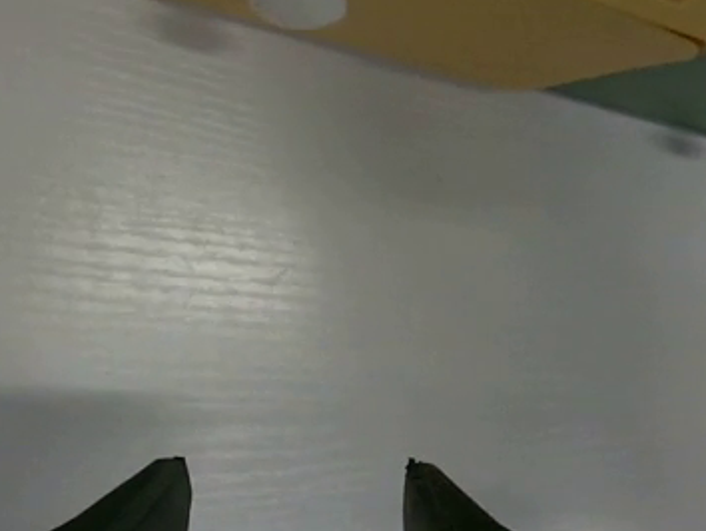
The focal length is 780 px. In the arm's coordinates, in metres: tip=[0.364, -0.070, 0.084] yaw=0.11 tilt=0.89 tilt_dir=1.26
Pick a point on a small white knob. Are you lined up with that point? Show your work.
Small white knob: pixel (292, 0)
Going straight down, the gripper lands at: (178, 432)
Error right in the image ≈ 0.014 m
Error up in the image ≈ 0.100 m
Image right, in the arm's axes = (cos(yaw), sin(yaw)) = (cos(0.11), sin(0.11)) = (0.994, 0.110)
Image up, in the arm's axes = (-sin(yaw), cos(yaw)) = (-0.110, 0.994)
Move = error right * image right + error up * image up = 0.014 * (0.994, 0.110) + 0.100 * (-0.110, 0.994) = (0.003, 0.101) m
New position = tip + move = (0.364, -0.070) + (0.003, 0.101) = (0.367, 0.031) m
Distance to move = sqrt(0.003^2 + 0.101^2) = 0.101 m
Lined up (within 0.02 m)? 0.101 >= 0.02, so no
